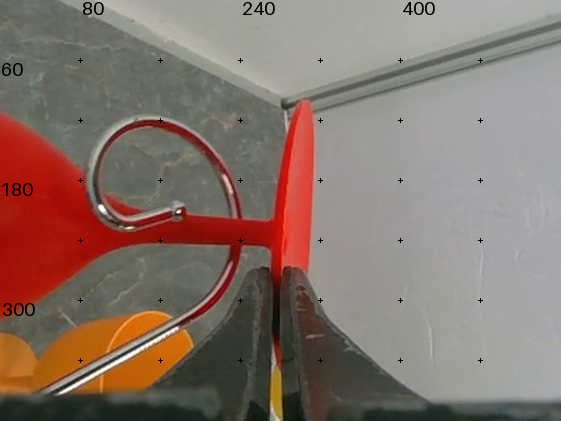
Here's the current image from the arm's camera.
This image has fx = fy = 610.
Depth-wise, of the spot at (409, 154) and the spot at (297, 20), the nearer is the spot at (297, 20).
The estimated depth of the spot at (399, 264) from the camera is 82 cm.
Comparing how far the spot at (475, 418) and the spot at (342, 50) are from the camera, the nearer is the spot at (475, 418).
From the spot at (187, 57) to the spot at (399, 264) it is 39 cm.
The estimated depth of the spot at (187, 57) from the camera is 73 cm.
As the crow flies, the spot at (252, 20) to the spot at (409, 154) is 29 cm.
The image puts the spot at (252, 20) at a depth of 70 cm.
